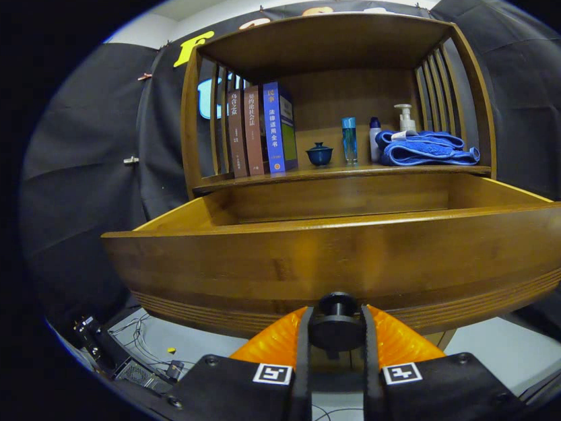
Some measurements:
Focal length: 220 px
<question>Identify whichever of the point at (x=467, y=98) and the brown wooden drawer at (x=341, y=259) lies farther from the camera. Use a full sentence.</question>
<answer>Between the brown wooden drawer at (x=341, y=259) and the point at (x=467, y=98), the one that lies farther from the camera is the point at (x=467, y=98).</answer>
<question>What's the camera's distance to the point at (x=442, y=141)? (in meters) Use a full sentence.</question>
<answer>From the viewpoint of this photo, the point at (x=442, y=141) is 0.307m away.</answer>
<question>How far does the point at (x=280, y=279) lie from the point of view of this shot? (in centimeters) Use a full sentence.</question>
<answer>In this image, the depth of the point at (x=280, y=279) is roughly 15.1cm.</answer>
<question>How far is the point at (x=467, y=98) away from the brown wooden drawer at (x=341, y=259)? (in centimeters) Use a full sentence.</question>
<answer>The straight-line distance between the point at (x=467, y=98) and the brown wooden drawer at (x=341, y=259) is 102.4cm.</answer>
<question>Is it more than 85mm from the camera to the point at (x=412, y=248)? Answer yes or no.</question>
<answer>Yes</answer>
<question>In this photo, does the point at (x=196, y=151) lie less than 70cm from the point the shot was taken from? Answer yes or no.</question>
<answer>Yes</answer>
